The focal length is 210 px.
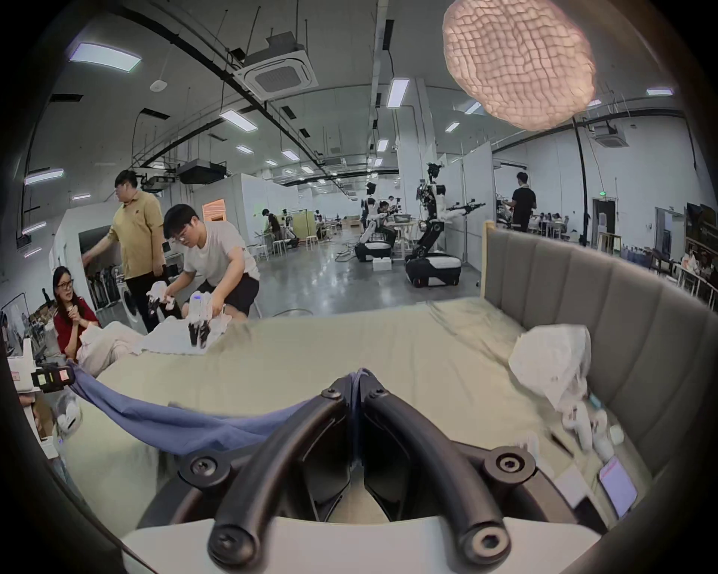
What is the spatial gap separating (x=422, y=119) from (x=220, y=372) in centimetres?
666.3

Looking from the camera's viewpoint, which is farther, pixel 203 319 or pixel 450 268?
pixel 450 268

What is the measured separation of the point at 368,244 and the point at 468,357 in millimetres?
3575

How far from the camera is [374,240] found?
425.3 cm

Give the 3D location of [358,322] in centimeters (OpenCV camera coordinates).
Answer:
(-0.2, 14.8, 88.9)

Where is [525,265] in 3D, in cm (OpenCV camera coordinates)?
(59.7, -8.1, 61.2)

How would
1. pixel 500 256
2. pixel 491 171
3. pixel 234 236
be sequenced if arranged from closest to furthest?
pixel 500 256, pixel 234 236, pixel 491 171

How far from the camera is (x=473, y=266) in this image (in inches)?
115.47

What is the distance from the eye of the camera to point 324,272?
3.72 m

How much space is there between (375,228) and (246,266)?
127.20 inches

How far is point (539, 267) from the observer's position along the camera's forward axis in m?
0.54

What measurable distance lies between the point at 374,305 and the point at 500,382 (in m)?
1.83

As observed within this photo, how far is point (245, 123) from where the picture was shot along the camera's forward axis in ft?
10.60

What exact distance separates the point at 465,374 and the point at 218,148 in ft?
26.58

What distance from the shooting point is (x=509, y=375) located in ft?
1.53

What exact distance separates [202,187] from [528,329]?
8548 mm

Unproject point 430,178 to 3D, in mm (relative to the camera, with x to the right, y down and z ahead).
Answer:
(871, -1340, 2288)

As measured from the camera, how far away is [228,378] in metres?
0.58

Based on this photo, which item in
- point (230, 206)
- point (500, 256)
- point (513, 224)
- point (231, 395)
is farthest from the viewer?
point (230, 206)

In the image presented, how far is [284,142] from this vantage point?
225.64 inches

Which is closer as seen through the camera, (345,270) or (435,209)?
(435,209)

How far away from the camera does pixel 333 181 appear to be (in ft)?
21.16

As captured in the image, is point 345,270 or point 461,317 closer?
point 461,317
